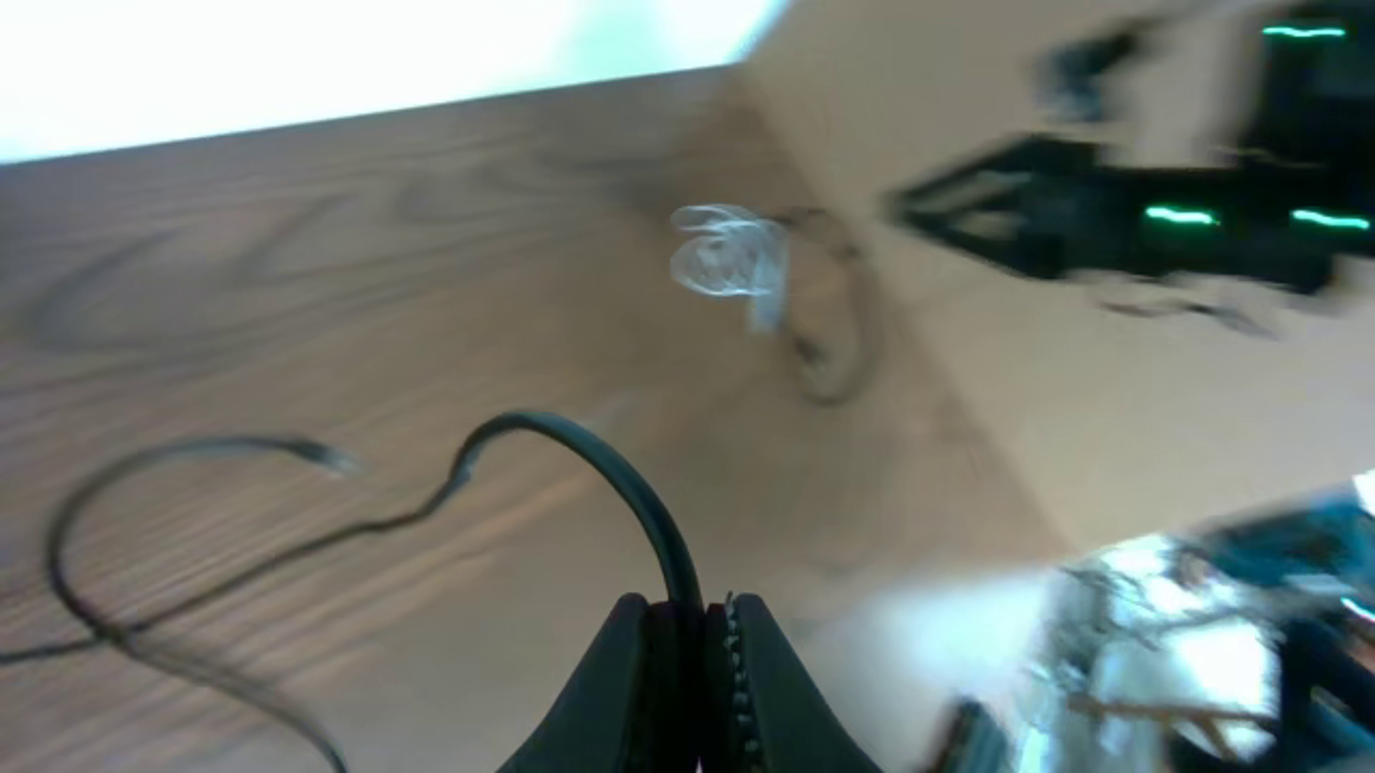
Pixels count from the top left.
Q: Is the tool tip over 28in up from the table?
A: no
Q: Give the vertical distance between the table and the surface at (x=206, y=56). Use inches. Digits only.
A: 2.8
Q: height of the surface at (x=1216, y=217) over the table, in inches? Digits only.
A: 15.9
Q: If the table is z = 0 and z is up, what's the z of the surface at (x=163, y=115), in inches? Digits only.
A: 0.9
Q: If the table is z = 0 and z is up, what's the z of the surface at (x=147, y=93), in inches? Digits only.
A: 1.8
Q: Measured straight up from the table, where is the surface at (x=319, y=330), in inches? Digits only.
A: 0.0
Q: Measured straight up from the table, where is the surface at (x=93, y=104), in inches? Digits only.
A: 1.6
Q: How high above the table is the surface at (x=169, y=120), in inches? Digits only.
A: 0.7
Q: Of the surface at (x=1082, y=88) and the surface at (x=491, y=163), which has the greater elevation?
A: surface at (x=1082, y=88)
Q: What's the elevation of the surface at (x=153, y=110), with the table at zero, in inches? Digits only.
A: 1.2
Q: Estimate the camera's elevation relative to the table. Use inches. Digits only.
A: 18.1
